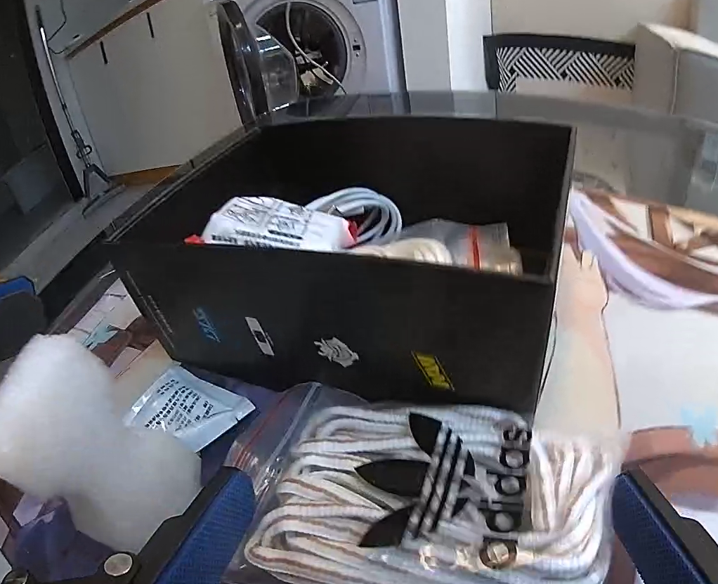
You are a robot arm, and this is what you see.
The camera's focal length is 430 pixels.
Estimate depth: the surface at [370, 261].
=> Maybe 10 centimeters.
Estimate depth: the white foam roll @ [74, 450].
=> Maybe 8 centimeters.
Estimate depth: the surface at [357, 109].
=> Maybe 55 centimeters.
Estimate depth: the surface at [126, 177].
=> Maybe 199 centimeters.
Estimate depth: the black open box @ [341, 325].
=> Maybe 13 centimeters.
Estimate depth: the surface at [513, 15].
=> Maybe 124 centimeters.
